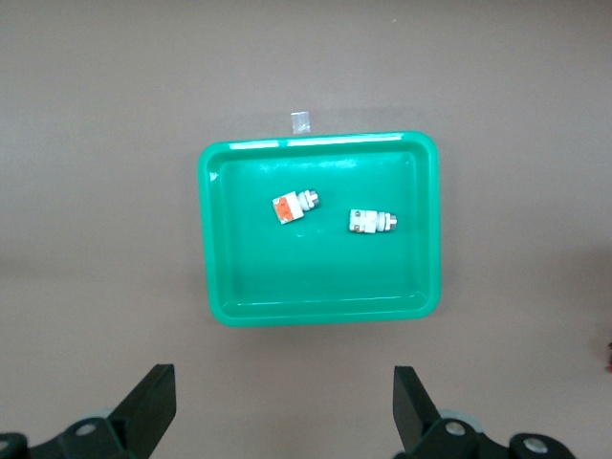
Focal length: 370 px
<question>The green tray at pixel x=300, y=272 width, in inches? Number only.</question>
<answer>12.8</answer>
